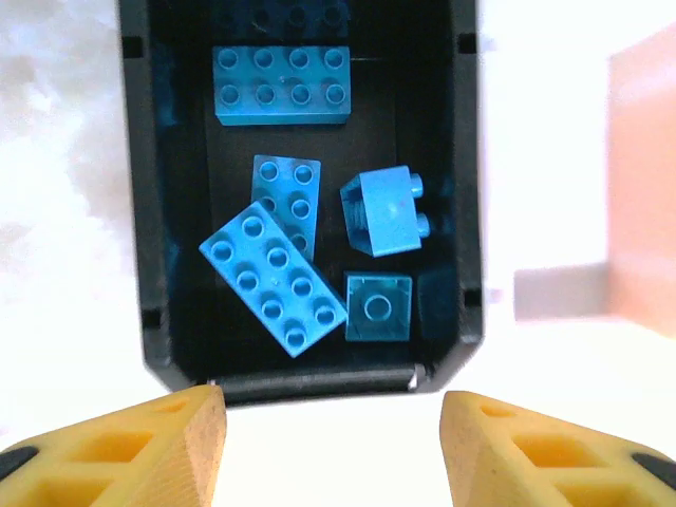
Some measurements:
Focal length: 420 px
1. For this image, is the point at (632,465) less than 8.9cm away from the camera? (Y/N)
Y
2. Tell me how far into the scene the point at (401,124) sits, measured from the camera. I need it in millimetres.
206mm
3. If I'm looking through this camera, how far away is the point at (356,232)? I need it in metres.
0.196m
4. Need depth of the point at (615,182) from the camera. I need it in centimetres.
22.6cm
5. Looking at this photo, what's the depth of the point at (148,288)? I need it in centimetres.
14.0cm
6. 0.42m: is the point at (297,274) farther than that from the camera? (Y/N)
N
